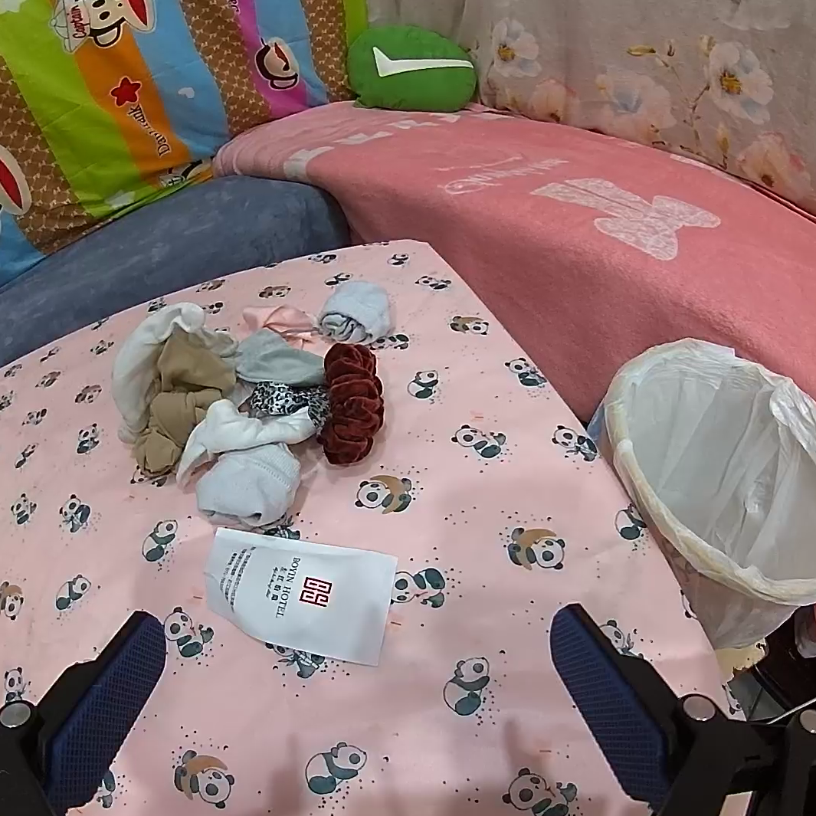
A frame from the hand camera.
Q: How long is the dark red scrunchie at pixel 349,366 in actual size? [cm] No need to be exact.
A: 8 cm
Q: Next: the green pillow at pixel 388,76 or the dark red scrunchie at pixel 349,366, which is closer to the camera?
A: The dark red scrunchie
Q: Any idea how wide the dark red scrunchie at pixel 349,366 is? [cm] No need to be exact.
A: 3 cm
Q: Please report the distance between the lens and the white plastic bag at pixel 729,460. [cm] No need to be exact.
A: 37 cm
